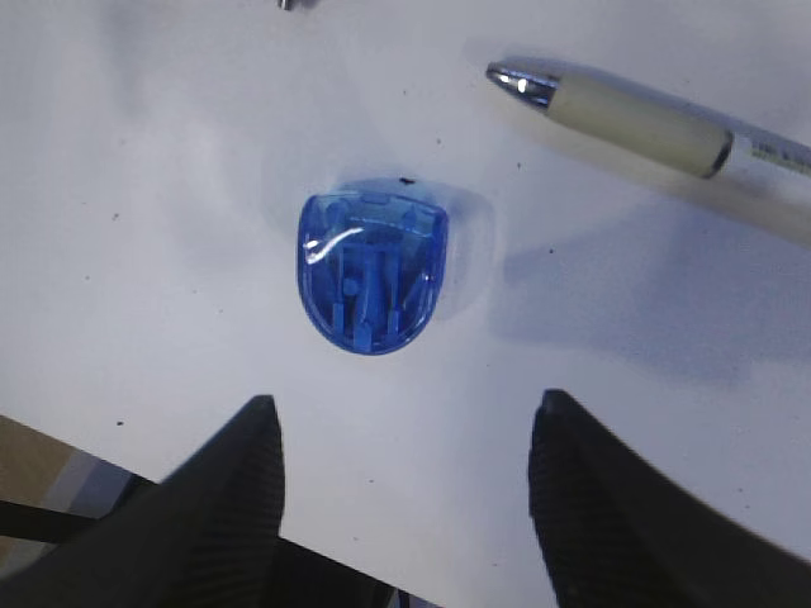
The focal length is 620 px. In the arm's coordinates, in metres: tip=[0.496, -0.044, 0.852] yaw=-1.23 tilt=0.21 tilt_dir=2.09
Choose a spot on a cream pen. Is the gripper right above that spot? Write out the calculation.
Cream pen: pixel (634, 120)
Spot straight below the gripper: (431, 313)
Gap right in the image: about 0.042 m
Gap up in the image: about 0.047 m
Image right, in the arm's axes = (cos(yaw), sin(yaw)) = (cos(-1.23), sin(-1.23)) = (0.334, -0.942)
Image up, in the arm's axes = (-sin(yaw), cos(yaw)) = (0.942, 0.334)
Move = gap right * image right + gap up * image up = 0.042 * (0.334, -0.942) + 0.047 * (0.942, 0.334) = (0.058, -0.024) m
Goal = tip + move = (0.496, -0.044) + (0.058, -0.024) = (0.554, -0.068) m
Length of the move = sqrt(0.058^2 + (-0.024)^2) = 0.063 m
Lined up (within 0.02 m)? 0.063 >= 0.02, so no
